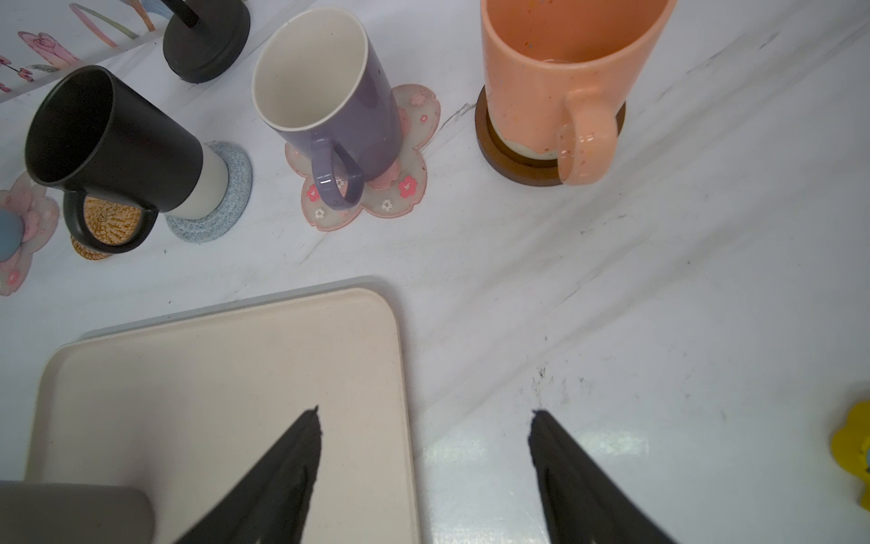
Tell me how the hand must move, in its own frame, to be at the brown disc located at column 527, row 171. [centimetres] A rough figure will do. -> Using the gripper's own axes, the move from the fingertips to the brown disc located at column 527, row 171 is 8 cm to the right, 4 cm up and 17 cm forward.
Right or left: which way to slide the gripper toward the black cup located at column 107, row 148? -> Left.
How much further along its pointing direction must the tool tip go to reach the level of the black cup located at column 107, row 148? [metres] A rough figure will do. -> It's 0.16 m.
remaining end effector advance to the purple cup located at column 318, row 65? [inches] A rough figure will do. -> 8 in in the pointing direction.
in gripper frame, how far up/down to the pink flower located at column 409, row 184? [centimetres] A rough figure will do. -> The gripper's vertical error to the pink flower located at column 409, row 184, expressed in its own frame, is 2 cm up.
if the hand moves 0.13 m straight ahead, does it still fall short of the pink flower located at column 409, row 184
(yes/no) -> yes
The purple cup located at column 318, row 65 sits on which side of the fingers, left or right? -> Left, as far as I can tell.
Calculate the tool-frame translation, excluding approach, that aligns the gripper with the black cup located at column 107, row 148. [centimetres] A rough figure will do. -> The sideways and vertical offset from the gripper's axis to the black cup located at column 107, row 148 is 21 cm to the left and 6 cm up.
